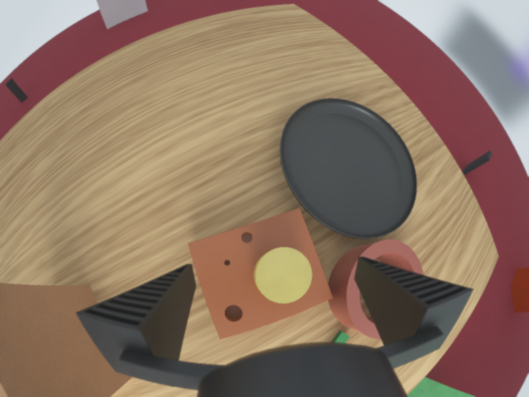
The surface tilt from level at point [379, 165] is 0°.
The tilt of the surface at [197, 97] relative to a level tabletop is 0°.
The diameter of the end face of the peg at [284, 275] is 4.7 cm.
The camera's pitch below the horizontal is 71°.
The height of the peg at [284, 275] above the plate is 3.1 cm.
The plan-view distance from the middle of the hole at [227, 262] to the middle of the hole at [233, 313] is 4.9 cm.
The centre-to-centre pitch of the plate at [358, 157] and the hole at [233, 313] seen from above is 22.6 cm.
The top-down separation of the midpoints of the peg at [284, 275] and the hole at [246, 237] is 4.7 cm.
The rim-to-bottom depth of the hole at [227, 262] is 0.7 cm.
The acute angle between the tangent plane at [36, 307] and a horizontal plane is 90°.
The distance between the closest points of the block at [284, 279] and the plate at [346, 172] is 0.6 cm.
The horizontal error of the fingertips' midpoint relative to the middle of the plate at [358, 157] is 17.7 cm.
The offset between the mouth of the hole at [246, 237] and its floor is 0.7 cm.
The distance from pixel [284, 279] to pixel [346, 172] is 16.3 cm.
